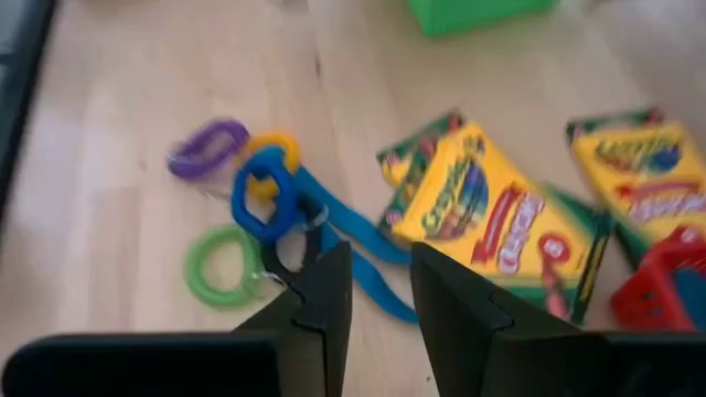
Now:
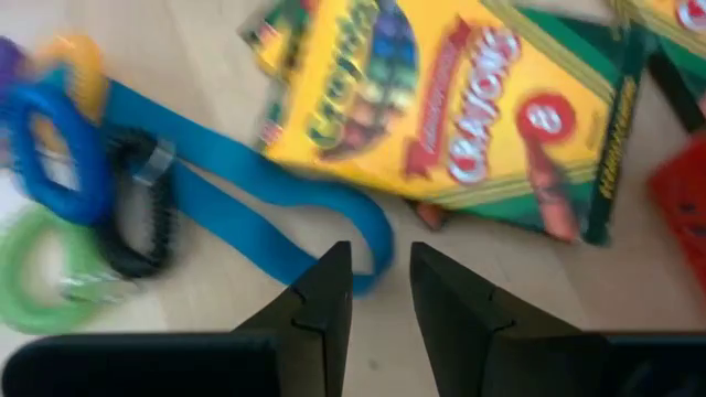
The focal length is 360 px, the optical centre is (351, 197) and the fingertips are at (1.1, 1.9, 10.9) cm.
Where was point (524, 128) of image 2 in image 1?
[541, 250]
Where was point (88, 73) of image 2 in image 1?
[293, 157]
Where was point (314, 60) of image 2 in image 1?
[429, 184]
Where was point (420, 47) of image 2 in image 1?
[490, 193]
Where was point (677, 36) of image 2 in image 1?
[628, 224]
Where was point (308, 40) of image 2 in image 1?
[426, 172]
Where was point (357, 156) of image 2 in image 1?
[446, 242]
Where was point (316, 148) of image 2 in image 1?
[423, 232]
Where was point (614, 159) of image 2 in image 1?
[590, 280]
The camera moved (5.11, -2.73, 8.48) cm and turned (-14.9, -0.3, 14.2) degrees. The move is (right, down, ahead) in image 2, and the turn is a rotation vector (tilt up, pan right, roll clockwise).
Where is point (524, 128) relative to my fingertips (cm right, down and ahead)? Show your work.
In image 1: (541, 250)
Lens distortion: small
Corrected for the turn = (541, 250) rotated by (14.9, 0.3, -14.2) degrees = (541, 107)
Parallax in y = 107 - 128 = -21 px
Pixels from centre = 107 - 197 = -90 px
Depth = (focal length × move down - pixels from centre × move ahead) / parallax = (360 × (-2.73) - (-90) × 8.48) / (-21) = (-982.8 - (-763.2)) / (-21) = -219.6 / (-21) = 10.5 cm
Right of the camera = (x - centre x) × depth / focal length = (524 - 351) × 10.5 / 360 = 5.0 cm
Down from the camera = (y - centre y) × depth / focal length = (128 - 197) × 10.5 / 360 = -2.0 cm
From the fingertips = (right, down, depth) - fingertips = (5.0, -2.0, 10.5) - (1.1, 1.9, 10.9) = (3.9, -3.9, -0.4) cm
Between the fingers? no
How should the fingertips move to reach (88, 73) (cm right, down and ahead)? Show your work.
In image 1: (293, 157)
Lens distortion: small
Corrected for the turn = (293, 157) rotated by (14.9, 0.3, -14.2) degrees = (271, 75)
Parallax in x = 271 - 88 = 183 px
Pixels from centre = 271 - 351 = -80 px
Depth = (focal length × move right - pixels from centre × move ahead) / parallax = (360 × 5.11 - (-80) × 8.48) / 183 = (1839.6 - (-678.4)) / 183 = 2518 / 183 = 13.8 cm
Right of the camera = (x - centre x) × depth / focal length = (88 - 351) × 13.8 / 360 = -10.1 cm
Down from the camera = (y - centre y) × depth / focal length = (73 - 197) × 13.8 / 360 = -4.8 cm
From the fingertips = (right, down, depth) - fingertips = (-10.1, -4.8, 13.8) - (1.1, 1.9, 10.9) = (-11.2, -6.7, 2.9) cm
Between the fingers? no
